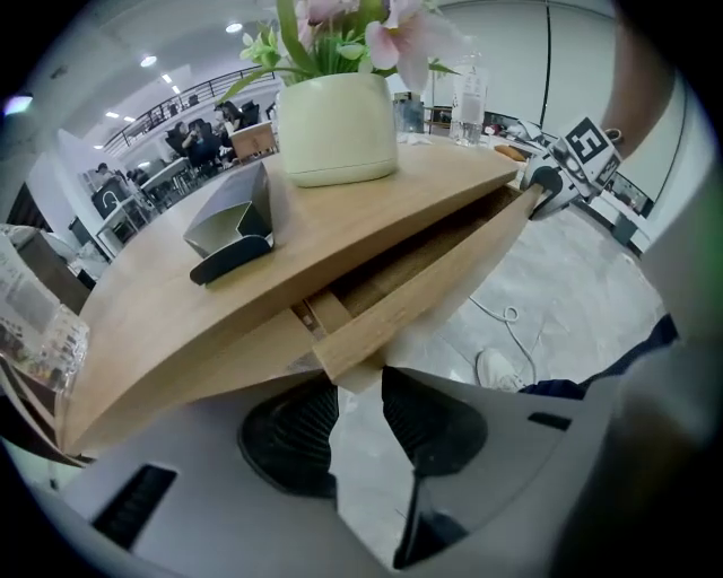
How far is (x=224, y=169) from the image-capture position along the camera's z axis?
6.711ft

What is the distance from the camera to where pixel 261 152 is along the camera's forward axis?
1.906m

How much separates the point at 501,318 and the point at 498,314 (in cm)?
2.0

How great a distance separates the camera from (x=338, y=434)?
1.166 ft

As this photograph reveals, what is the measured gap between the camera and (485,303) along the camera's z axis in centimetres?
53.8

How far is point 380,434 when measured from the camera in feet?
1.143

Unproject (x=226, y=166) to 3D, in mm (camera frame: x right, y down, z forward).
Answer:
(-2165, -1989, 2031)

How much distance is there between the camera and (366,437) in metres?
0.346

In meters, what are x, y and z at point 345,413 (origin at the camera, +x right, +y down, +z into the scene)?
(-0.034, 0.334, 0.387)

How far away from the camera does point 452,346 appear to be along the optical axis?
1.528 ft

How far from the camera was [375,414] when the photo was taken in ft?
1.243

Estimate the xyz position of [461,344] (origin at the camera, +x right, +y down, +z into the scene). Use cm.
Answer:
(31.7, 17.8, 46.3)

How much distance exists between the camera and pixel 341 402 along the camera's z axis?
16.02 inches
